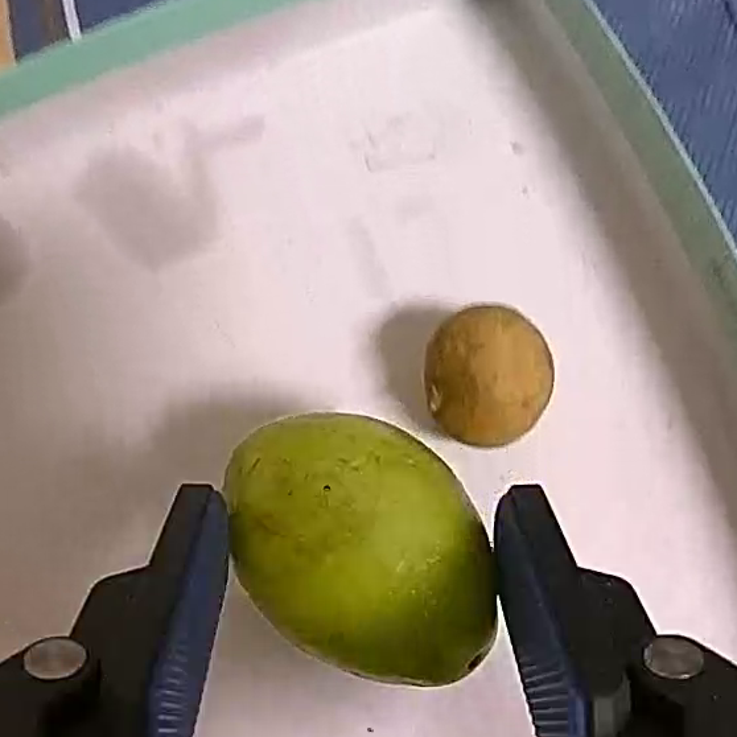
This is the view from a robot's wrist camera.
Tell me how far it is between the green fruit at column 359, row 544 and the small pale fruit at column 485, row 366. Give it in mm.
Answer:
47mm
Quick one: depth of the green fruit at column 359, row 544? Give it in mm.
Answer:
108mm
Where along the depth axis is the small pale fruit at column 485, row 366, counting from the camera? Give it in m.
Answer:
0.14m
